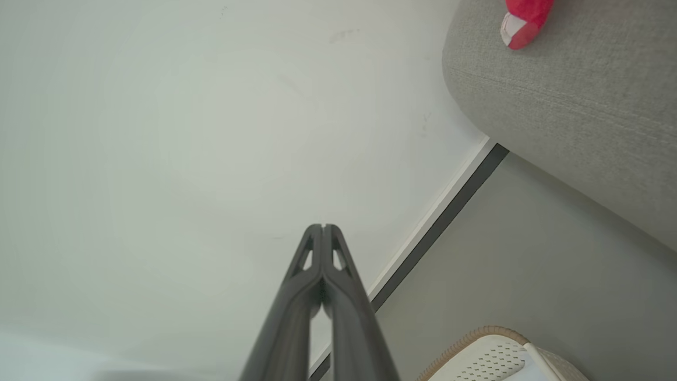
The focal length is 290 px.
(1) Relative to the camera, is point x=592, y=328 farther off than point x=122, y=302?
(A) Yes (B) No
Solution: (B) No
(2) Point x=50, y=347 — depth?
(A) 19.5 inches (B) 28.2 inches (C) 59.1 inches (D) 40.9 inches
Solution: (B) 28.2 inches
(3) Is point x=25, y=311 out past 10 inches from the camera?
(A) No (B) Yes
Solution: (B) Yes
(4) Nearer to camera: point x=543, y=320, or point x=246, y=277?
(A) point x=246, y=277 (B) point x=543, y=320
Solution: (B) point x=543, y=320
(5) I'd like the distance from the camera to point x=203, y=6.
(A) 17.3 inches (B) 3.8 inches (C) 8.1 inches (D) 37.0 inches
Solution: (A) 17.3 inches
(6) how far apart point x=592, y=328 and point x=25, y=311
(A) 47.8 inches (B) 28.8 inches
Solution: (A) 47.8 inches
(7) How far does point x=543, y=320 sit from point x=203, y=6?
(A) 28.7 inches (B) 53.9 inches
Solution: (A) 28.7 inches
